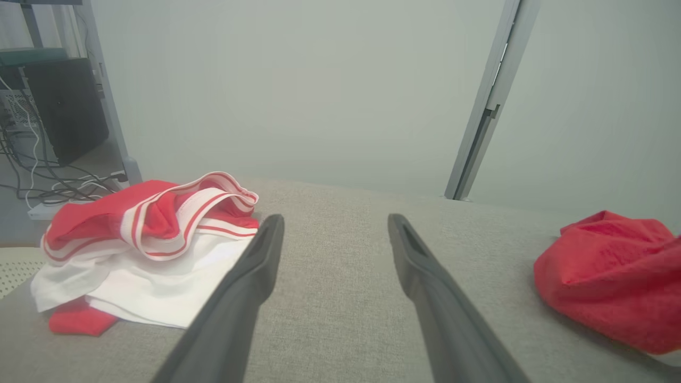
[INFO] farther object (the point at (402, 179) | the point at (336, 238)): point at (402, 179)
[INFO] distance from the point at (402, 179) to the point at (336, 238) (cm): 46
[INFO] distance from camera to the point at (378, 28) (cm): 56
[INFO] the point at (326, 47) z distance from camera (cm): 58
